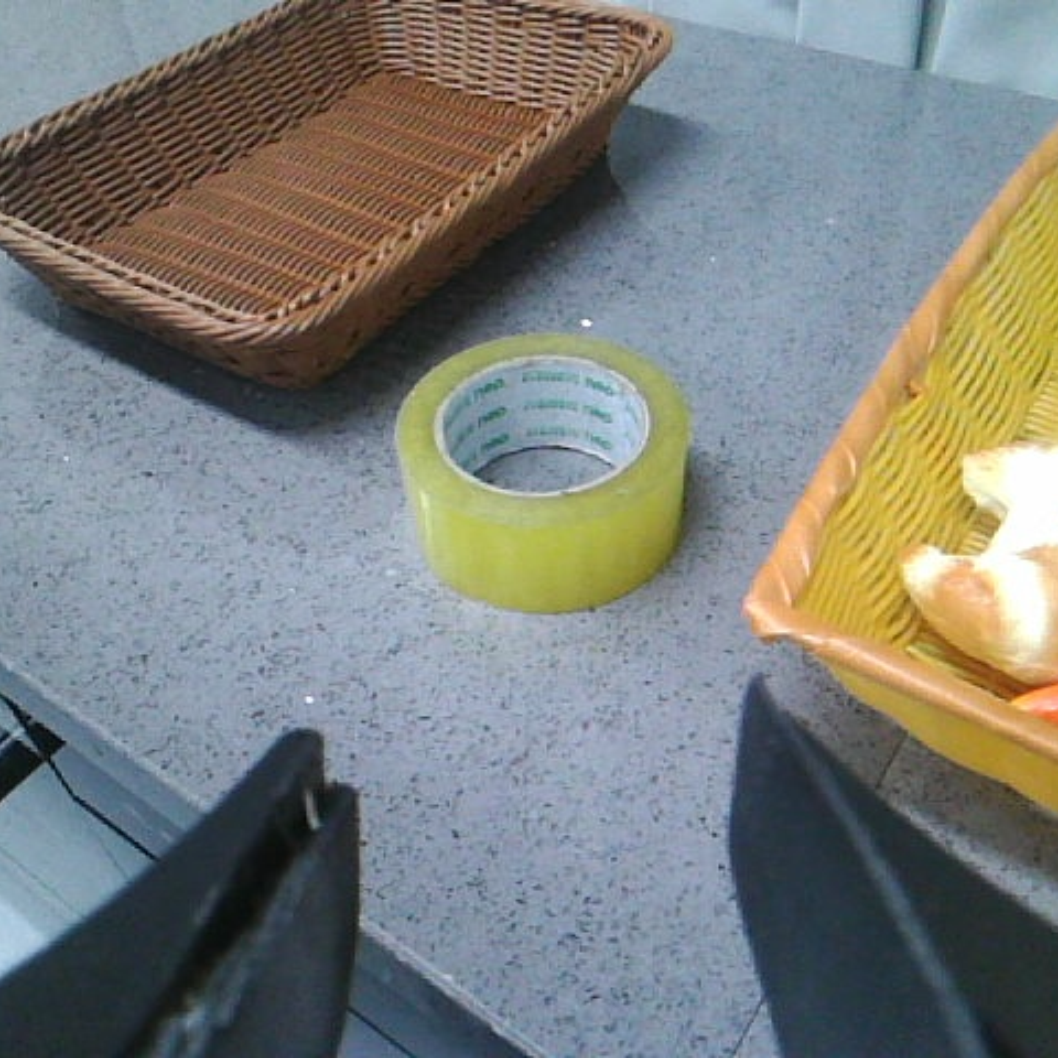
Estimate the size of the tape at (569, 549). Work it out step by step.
True size ≈ 10.3 cm
Edges: (402, 473), (684, 473)
Size in pixels = 684 − 402 = 282 px
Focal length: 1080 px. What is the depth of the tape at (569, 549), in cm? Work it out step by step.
Distance = focal length × true size ÷ size in pixels = 1080 × 10.3 ÷ 282 = 39.4 cm
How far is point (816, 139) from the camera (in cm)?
64.8
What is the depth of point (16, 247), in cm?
48.6
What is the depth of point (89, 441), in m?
0.489
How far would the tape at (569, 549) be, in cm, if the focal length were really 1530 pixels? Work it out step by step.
Distance = focal length × true size ÷ size in pixels = 1530 × 10.3 ÷ 282 = 55.9 cm
